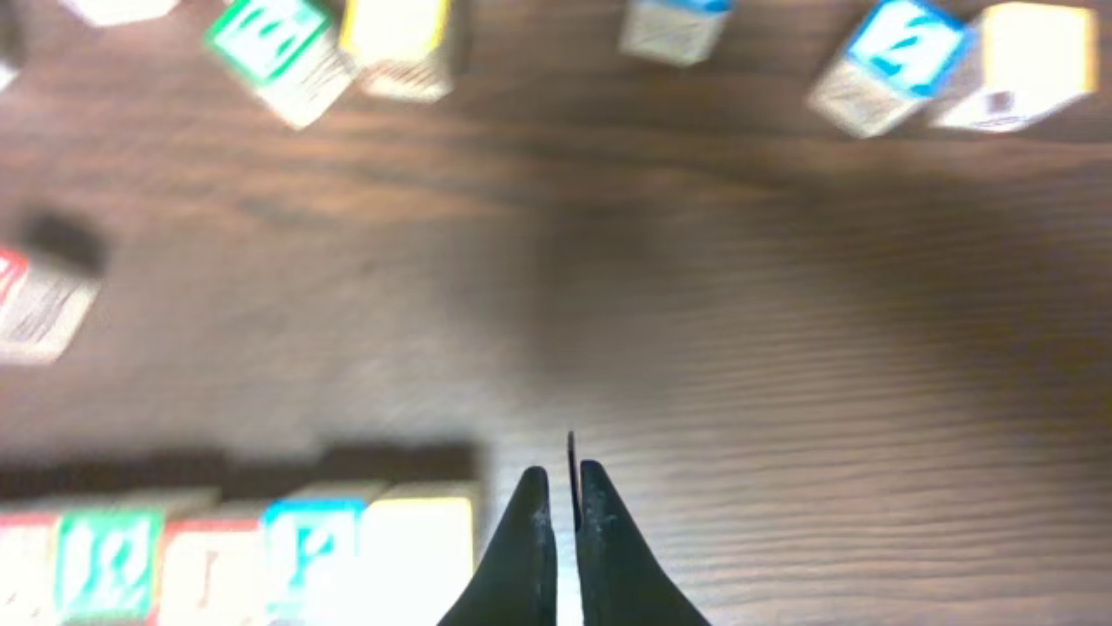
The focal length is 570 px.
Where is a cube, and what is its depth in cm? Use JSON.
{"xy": [666, 46], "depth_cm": 20.9}
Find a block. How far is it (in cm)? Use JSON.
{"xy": [890, 70], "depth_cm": 18.5}
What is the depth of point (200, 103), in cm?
21.1
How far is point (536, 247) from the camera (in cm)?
20.7
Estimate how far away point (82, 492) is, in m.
0.192
